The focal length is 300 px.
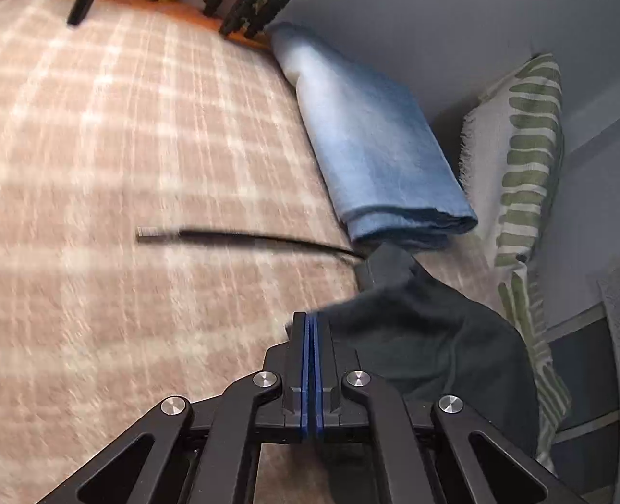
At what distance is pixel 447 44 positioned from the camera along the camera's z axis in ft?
1.334

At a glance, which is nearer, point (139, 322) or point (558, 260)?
point (139, 322)

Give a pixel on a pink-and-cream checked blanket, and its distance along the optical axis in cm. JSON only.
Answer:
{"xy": [101, 165], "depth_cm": 11.2}

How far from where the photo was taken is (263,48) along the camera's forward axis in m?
0.282

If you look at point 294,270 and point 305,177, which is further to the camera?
point 305,177

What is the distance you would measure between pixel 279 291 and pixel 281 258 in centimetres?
2.0

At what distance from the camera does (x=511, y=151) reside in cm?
50.3

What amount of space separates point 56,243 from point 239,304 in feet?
0.290

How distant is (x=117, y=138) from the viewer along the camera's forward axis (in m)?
0.124

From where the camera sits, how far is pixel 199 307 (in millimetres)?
121

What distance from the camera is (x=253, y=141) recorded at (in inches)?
7.70

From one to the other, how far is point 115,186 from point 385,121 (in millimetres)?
280

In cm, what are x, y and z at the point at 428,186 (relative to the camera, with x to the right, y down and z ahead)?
(12.4, -6.9, 29.0)

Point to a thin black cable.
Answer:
[245,237]

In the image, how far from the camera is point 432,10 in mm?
330

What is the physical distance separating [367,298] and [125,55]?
228mm

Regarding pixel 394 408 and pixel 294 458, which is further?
pixel 294 458

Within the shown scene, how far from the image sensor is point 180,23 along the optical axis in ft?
0.672

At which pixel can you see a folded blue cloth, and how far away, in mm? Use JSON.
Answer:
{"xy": [374, 146], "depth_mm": 251}

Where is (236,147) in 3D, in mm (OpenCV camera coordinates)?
(-48, -68, 181)
